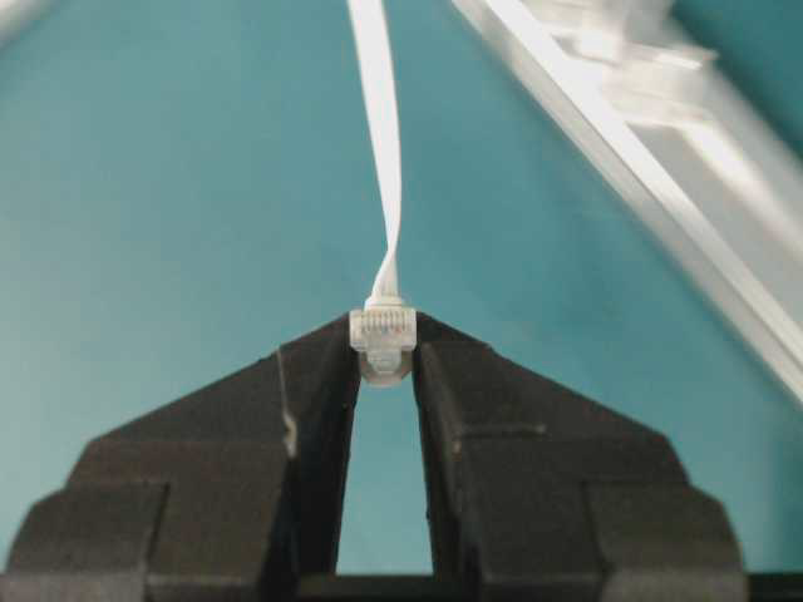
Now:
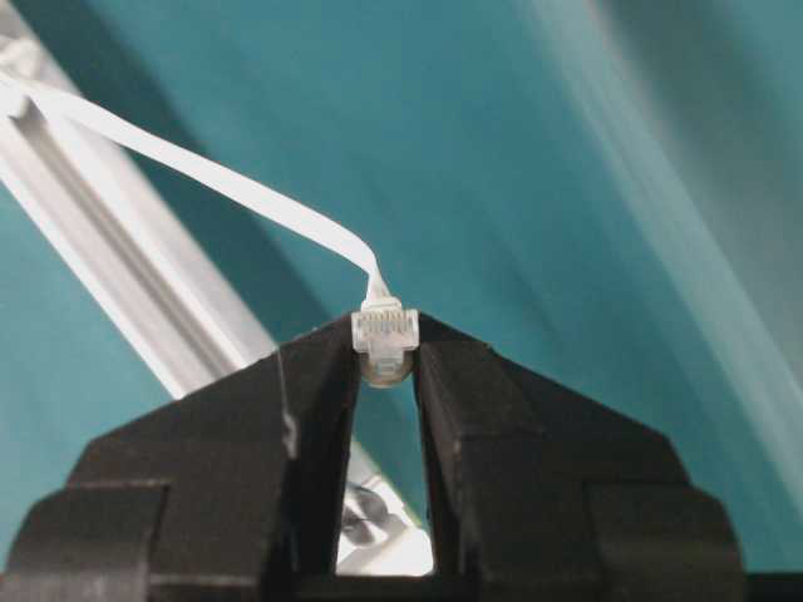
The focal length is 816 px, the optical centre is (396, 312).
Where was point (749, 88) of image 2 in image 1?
out of view
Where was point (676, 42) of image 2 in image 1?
out of view
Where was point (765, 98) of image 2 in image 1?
out of view
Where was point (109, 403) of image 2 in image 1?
[735, 415]
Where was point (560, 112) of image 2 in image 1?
out of view
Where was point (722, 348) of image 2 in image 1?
out of view
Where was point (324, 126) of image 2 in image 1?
out of view
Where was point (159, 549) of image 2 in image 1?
on the gripper
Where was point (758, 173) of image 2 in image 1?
out of view
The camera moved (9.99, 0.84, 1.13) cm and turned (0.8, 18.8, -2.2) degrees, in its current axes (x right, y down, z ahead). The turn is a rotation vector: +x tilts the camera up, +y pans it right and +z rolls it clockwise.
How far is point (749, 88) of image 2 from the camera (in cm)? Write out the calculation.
Same point in image 1: out of view, so can't triangulate
Estimated depth ~ 31.1 cm
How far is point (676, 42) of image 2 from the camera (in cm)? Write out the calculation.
Same point in image 1: out of view, so can't triangulate
Estimated depth ~ 30.4 cm
